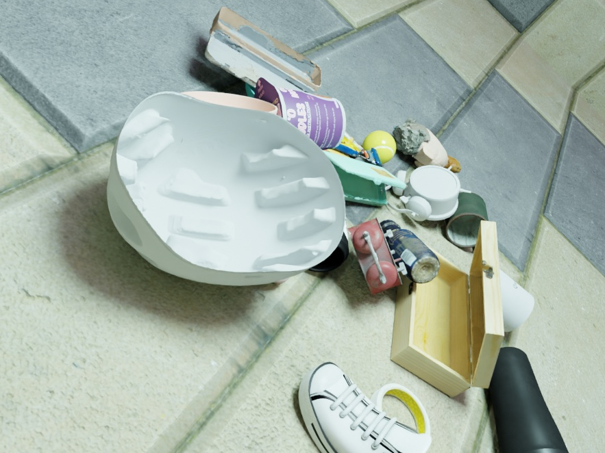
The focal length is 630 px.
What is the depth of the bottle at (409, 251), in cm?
102.0
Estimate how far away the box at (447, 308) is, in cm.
99.5
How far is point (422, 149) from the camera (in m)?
1.296
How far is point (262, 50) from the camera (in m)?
1.063
